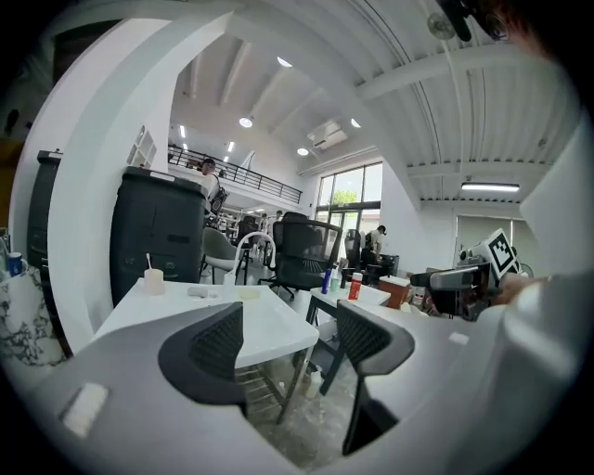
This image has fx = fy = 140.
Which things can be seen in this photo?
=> Tables, office chairs, dark bins, a cup, bottles, windows, ceiling lights, a railing, people
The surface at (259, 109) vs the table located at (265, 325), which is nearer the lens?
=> table located at (265, 325)
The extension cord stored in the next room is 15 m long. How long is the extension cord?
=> 15 m
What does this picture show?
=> A fisheye view of a bright, white-walled workspace with tables, office chairs, large dark bins, a railed upper level and a few people in the background.
